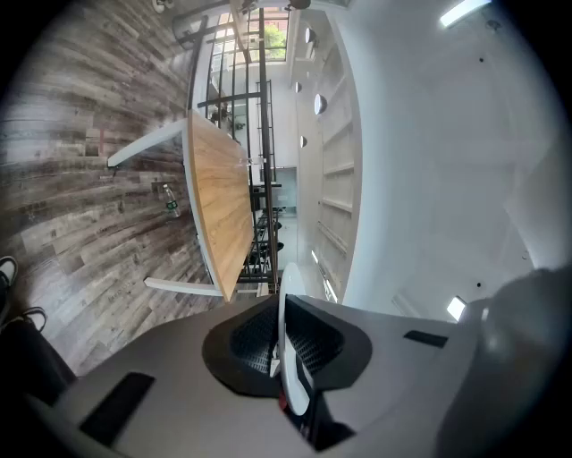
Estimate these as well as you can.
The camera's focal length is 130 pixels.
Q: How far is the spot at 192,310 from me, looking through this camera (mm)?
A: Maybe 1247 mm.
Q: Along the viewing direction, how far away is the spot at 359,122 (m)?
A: About 1.177 m from the camera.
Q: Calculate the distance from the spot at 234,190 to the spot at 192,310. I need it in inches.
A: About 58.2 in apart.
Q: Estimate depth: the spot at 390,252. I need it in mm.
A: It's about 1697 mm away.
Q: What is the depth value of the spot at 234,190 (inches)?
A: Approximately 33.2 in.
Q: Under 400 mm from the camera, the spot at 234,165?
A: No
